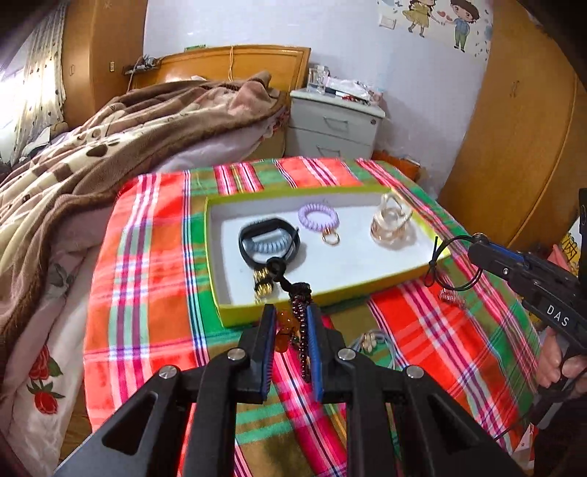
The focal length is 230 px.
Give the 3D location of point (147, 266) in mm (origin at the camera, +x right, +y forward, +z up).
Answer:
(-153, 206, -16)

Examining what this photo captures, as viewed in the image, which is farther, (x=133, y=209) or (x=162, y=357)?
(x=133, y=209)

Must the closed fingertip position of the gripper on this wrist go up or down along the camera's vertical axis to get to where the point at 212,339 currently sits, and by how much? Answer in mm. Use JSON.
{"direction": "down", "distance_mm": 37}

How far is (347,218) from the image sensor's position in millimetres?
302

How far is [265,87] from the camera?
2.601 ft

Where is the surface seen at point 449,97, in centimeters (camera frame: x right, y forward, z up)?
(96.7, 85.7, 94.0)

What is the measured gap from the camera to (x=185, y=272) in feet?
0.692

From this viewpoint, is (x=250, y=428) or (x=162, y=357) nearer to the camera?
(x=250, y=428)

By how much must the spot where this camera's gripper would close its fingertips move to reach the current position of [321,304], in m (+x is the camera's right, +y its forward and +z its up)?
(0.028, 0.065, -0.011)

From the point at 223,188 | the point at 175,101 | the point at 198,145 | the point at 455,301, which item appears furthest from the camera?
the point at 175,101

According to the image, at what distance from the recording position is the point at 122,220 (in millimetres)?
246

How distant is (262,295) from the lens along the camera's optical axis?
19.6 centimetres

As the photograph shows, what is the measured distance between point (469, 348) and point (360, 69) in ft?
4.666

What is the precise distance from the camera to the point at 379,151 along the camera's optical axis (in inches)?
42.17

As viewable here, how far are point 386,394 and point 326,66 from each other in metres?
1.486

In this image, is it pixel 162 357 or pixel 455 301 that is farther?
pixel 455 301

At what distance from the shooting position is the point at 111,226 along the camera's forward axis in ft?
0.786

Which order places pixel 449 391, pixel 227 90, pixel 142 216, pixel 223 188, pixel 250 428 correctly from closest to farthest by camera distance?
pixel 250 428 → pixel 449 391 → pixel 142 216 → pixel 223 188 → pixel 227 90

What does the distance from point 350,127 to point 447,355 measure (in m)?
0.901

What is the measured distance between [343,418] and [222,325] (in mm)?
125

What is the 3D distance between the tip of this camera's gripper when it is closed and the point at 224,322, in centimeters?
7.0

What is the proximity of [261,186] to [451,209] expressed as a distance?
4.281 ft

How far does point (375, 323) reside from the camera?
197 millimetres

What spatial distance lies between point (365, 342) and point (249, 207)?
0.202 m

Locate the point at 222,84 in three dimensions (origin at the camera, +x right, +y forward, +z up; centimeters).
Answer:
(-33.6, 85.6, 83.2)

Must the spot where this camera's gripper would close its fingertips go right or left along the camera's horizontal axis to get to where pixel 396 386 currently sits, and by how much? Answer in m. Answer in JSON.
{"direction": "right", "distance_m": 0.038}

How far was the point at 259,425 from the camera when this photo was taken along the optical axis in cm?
12.7
